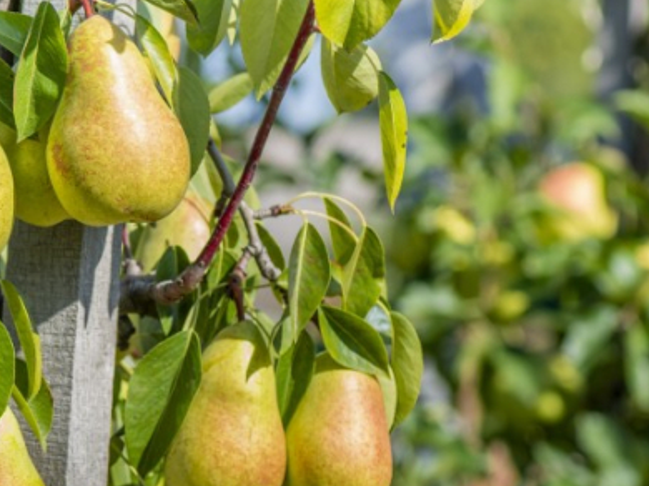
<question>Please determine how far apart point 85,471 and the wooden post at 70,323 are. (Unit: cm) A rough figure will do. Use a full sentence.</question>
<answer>The 3D distance between point 85,471 and the wooden post at 70,323 comes to 8 centimetres.</answer>
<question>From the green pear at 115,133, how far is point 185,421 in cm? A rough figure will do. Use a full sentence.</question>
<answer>Between the green pear at 115,133 and point 185,421, the distance is 19 centimetres.</answer>
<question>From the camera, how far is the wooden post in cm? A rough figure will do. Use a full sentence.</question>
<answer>Along the camera's viewing axis, the wooden post is 100 centimetres out.</answer>
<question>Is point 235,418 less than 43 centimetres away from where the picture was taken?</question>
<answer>no</answer>
